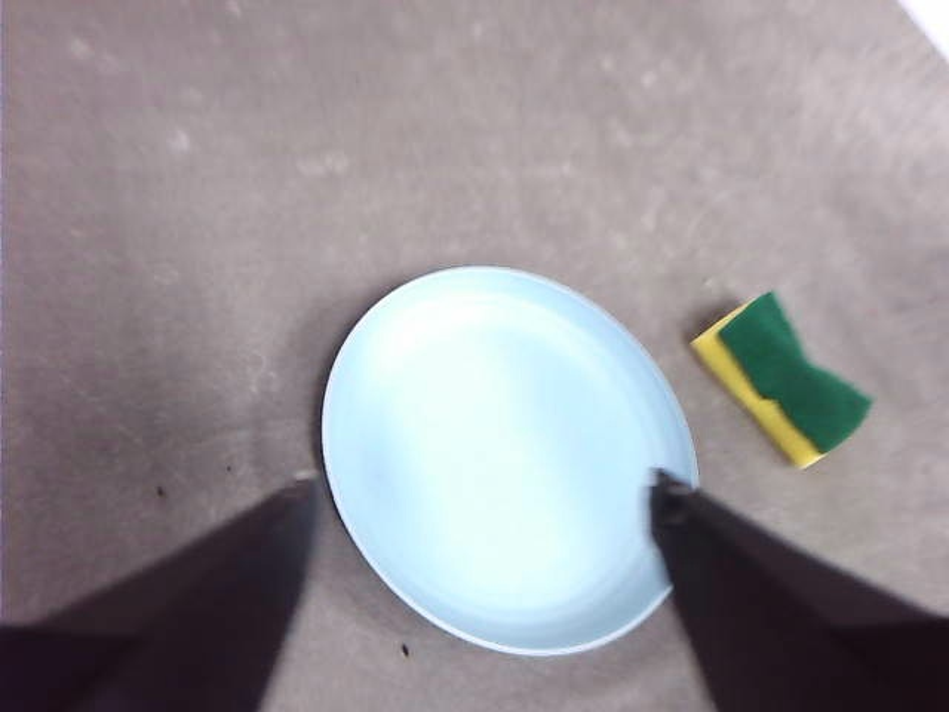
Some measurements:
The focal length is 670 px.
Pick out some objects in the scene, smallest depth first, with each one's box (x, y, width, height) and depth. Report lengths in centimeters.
1. light blue plate: [322, 267, 375, 387]; 36.0 cm
2. green yellow sponge: [692, 292, 180, 175]; 42.3 cm

